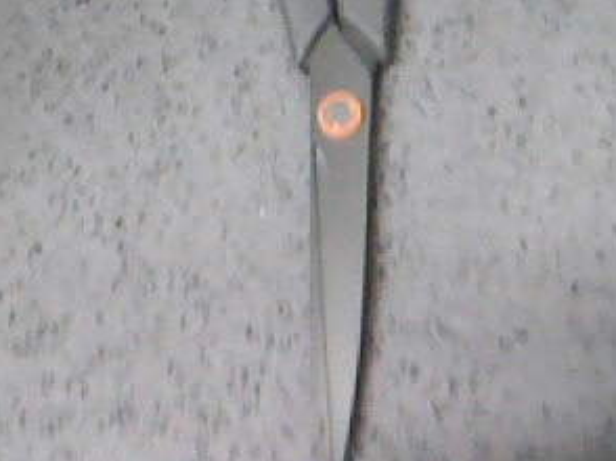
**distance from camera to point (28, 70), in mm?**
269mm

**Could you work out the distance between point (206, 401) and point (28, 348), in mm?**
46mm

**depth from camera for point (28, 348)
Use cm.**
24cm

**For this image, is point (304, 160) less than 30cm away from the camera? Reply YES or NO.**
YES

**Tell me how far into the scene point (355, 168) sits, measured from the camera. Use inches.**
10in

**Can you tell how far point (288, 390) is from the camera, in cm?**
24cm

